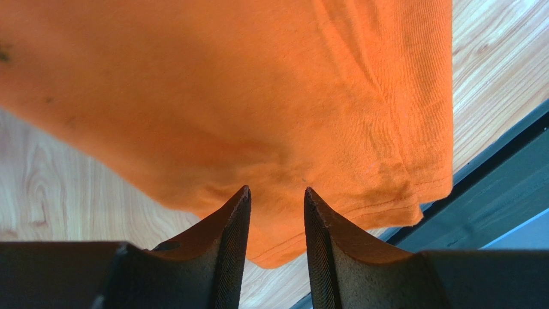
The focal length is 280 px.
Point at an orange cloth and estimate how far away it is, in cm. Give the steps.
Location: (277, 95)
Edge pixels: (52, 133), (452, 133)
Size in the image = 452 - 52 = 400 px
Physical size ≈ 20.4 cm
Distance from the camera = focal length · physical size / size in the image = 280 · 20.4 / 400 = 14.3 cm
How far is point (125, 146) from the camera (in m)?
0.137
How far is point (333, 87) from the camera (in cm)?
13.8
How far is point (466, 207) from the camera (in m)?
0.245
